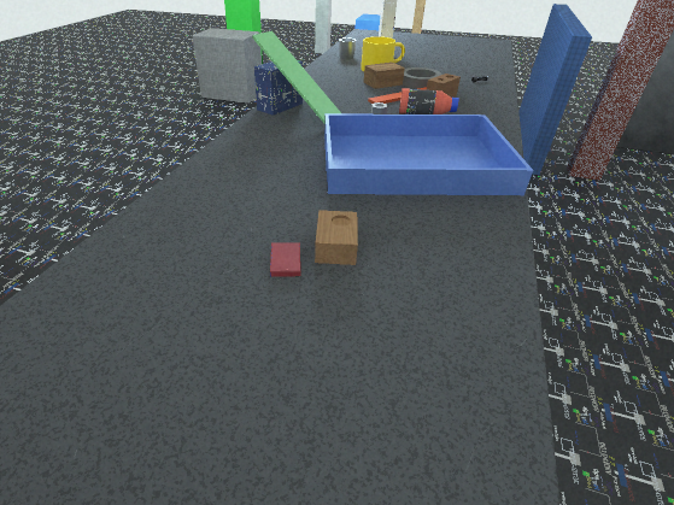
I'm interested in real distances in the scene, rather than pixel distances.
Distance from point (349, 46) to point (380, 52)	6.5 inches
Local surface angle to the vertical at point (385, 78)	0 deg
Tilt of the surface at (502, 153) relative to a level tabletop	90 deg
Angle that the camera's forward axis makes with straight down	52 deg
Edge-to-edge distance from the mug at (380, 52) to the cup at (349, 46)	3.1 inches
